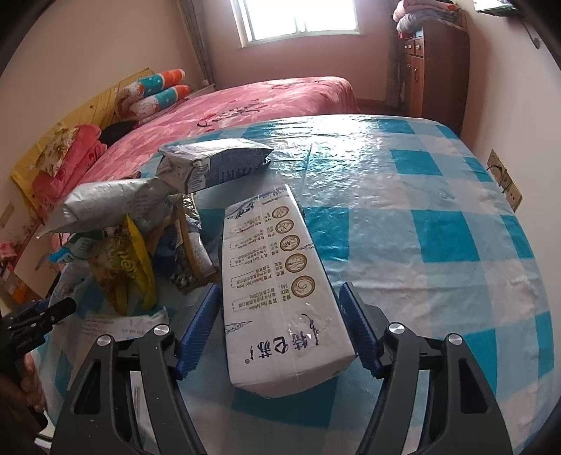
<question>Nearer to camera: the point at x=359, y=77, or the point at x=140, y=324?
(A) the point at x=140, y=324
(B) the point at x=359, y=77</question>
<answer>A</answer>
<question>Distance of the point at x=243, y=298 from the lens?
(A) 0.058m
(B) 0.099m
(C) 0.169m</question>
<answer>B</answer>
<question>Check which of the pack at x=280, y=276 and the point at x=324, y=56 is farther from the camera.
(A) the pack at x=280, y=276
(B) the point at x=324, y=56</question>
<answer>B</answer>
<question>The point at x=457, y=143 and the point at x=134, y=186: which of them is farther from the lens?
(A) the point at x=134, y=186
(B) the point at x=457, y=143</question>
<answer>B</answer>
